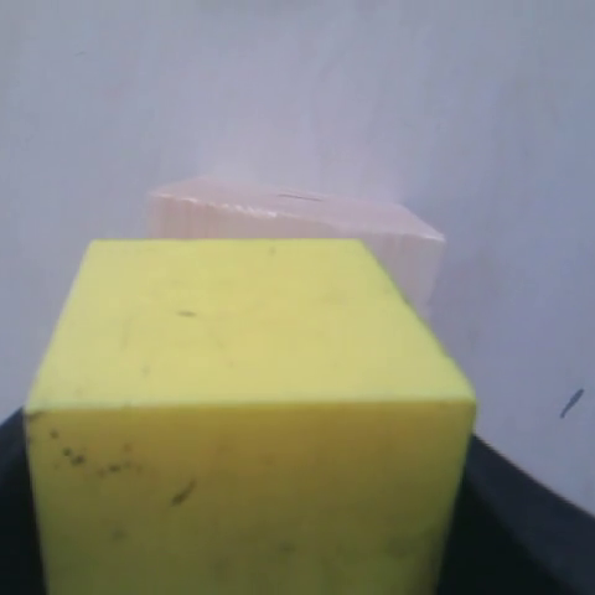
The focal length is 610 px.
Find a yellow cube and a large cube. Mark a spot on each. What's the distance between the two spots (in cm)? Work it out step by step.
Yellow cube: pixel (251, 409), depth ≈ 6.8 cm
Large cube: pixel (251, 372), depth ≈ 7.3 cm
Gap in the image plane ≈ 0.3 cm
Depth gap = 7.3 - 6.8 = 0.5 cm
Total distance = √(gap in the image plane² + depth gap²) = √(0.3² + 0.5²) = 0.6 cm
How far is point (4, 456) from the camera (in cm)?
7.7
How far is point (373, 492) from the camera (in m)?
0.073
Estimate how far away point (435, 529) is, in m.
0.076
